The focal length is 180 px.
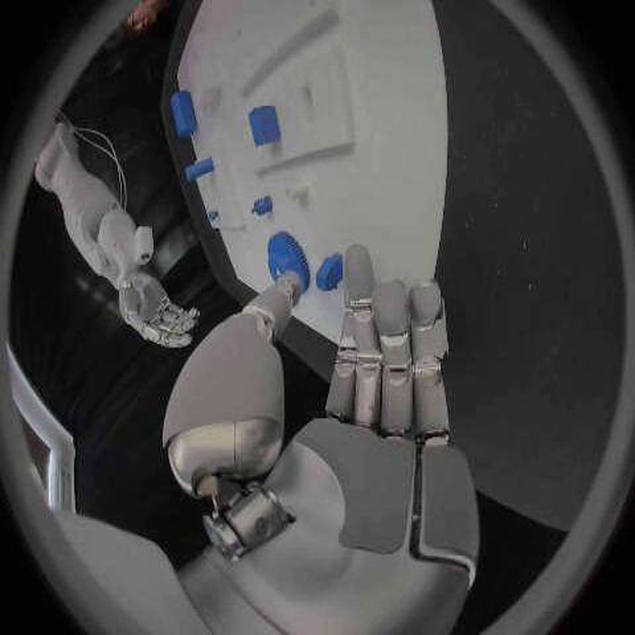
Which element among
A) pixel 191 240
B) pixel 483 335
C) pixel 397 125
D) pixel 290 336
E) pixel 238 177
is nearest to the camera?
pixel 397 125

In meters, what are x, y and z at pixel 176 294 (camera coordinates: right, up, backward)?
(-1.124, 0.143, -1.134)

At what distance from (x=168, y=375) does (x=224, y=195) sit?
97.5cm

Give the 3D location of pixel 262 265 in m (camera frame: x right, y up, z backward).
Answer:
(-0.090, 0.064, -0.266)

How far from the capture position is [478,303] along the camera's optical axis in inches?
3.60

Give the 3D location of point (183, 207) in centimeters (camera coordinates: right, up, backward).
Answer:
(-86.4, 55.3, -85.4)

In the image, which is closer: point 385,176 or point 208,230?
point 385,176

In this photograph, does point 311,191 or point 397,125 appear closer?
point 397,125

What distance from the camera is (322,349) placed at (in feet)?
0.930

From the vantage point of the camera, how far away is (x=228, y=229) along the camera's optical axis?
290 mm

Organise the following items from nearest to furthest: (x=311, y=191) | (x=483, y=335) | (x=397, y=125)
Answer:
(x=397, y=125) → (x=483, y=335) → (x=311, y=191)

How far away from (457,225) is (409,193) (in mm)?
31

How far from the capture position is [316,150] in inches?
3.82

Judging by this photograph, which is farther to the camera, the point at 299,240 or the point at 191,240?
the point at 191,240

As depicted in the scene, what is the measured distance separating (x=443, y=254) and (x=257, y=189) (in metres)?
0.187

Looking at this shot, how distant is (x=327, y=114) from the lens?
0.082 meters

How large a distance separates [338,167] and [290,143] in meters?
0.040

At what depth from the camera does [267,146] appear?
124 millimetres

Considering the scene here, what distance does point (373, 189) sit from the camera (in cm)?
10.1

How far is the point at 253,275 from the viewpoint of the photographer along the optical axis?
317mm

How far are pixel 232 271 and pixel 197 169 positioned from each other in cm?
28.2

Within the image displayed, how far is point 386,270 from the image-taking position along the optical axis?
12.7 cm

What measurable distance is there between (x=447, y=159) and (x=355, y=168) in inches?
2.24
